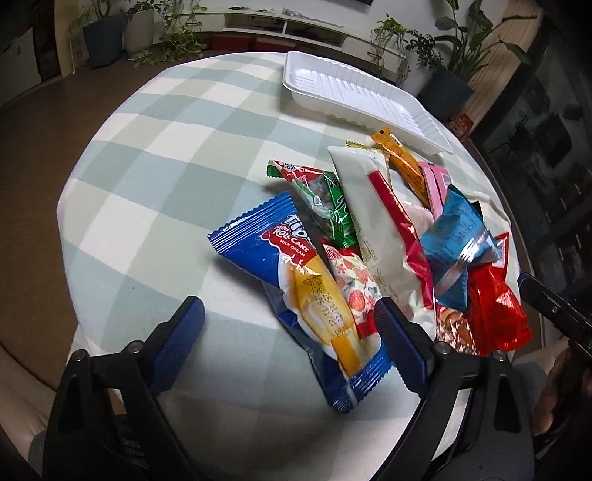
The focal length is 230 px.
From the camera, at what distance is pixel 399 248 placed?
0.431ft

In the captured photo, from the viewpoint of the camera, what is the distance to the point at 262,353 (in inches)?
4.27

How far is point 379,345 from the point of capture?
105 mm

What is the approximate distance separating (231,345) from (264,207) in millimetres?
77

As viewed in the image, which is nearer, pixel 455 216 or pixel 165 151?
pixel 455 216

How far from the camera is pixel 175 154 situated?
0.518ft

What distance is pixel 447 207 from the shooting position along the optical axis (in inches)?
5.85

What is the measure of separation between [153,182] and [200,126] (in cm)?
7.4

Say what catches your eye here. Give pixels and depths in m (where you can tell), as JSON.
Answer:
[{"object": "shiny red bag", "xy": [496, 315]}, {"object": "teal foil packet", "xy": [459, 236], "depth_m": 0.125}, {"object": "orange stick pack", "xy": [403, 158], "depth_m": 0.213}, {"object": "white ribbed plastic tray", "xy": [355, 92], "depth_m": 0.305}]

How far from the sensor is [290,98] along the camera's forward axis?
0.238 metres

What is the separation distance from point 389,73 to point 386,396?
7.159 ft

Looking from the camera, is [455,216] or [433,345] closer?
[433,345]

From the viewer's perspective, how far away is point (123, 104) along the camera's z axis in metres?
0.179

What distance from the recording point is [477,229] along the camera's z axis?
4.87 inches

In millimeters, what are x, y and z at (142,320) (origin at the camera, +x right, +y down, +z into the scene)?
(-80, 47, 100)

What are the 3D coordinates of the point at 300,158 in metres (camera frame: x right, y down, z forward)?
(0.009, -0.064, 0.185)

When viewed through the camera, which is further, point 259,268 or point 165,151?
point 165,151

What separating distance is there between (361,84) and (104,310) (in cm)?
45.5
